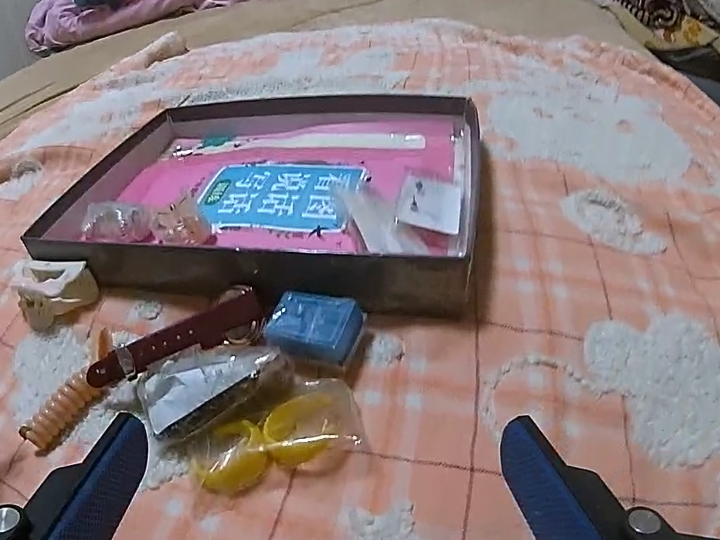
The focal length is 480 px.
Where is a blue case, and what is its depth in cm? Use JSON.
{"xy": [321, 327], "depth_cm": 22.3}
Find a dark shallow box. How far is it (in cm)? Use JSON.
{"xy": [386, 283], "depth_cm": 23.2}
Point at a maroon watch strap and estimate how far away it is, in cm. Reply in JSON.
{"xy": [205, 327], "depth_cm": 23.3}
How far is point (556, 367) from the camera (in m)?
0.21
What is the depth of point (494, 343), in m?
0.22
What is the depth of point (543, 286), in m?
0.24
